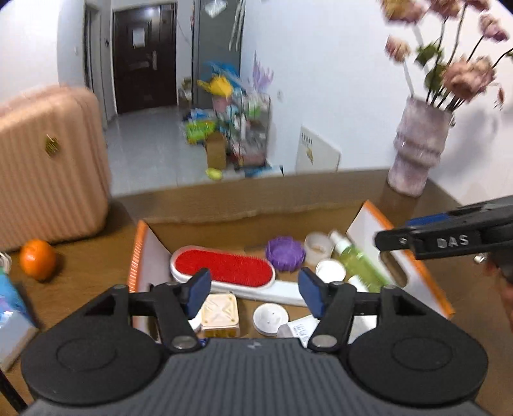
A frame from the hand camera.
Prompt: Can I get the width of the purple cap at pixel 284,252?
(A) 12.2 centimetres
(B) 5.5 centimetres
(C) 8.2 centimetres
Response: (B)

